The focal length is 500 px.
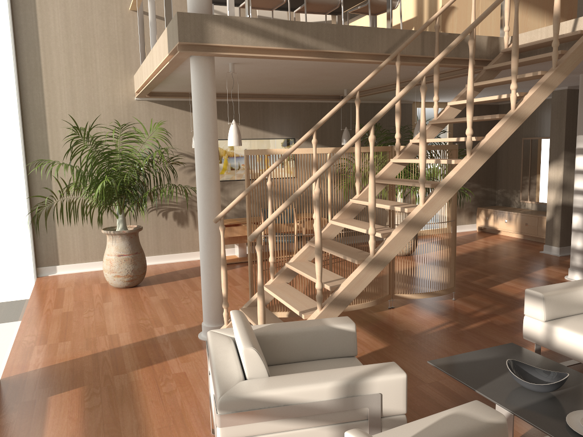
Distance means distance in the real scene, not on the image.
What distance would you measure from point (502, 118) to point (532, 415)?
230 cm

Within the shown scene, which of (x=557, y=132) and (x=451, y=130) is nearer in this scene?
(x=557, y=132)

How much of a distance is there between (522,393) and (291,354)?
4.19 feet

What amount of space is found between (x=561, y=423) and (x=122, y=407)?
8.37ft

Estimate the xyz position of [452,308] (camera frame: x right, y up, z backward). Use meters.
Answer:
(1.63, -0.91, -5.11)

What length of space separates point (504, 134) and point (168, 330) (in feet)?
10.9

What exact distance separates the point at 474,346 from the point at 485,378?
4.17 feet

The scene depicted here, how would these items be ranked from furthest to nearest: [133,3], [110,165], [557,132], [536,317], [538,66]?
1. [557,132]
2. [133,3]
3. [110,165]
4. [538,66]
5. [536,317]

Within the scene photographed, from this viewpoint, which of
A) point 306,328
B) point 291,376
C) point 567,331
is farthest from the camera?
point 567,331

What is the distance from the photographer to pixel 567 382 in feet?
9.30

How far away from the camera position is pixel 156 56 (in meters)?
4.97

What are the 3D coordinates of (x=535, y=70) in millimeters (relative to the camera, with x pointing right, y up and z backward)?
(2586, 1572, -5352)

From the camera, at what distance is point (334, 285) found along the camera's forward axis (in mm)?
3554

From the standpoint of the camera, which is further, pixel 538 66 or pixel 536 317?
pixel 538 66

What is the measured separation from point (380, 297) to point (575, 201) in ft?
9.19

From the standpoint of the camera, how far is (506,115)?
12.8 ft

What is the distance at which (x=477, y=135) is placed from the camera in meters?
9.48

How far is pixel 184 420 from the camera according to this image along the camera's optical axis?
3.11 m

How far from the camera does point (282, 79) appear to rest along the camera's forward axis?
6.19 m

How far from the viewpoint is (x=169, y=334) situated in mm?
4562

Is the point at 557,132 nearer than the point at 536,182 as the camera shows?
Yes

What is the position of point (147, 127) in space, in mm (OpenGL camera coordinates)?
(-2051, 1304, -7203)

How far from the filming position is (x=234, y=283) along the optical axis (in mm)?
6285
